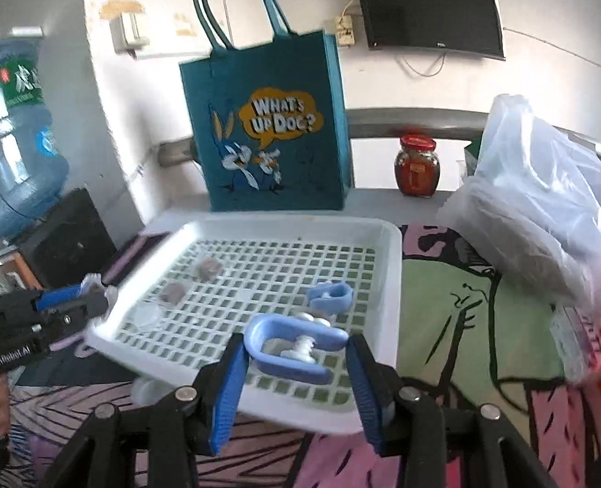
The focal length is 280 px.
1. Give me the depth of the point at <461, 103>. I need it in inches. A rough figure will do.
47 in from the camera.
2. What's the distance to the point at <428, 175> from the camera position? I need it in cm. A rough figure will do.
Looks like 43 cm.
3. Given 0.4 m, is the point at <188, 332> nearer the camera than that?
yes
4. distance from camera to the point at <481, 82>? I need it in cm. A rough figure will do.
I'd say 110 cm.
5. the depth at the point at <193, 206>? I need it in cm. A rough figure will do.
Somewhere near 57 cm.
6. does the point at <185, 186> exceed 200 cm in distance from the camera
no
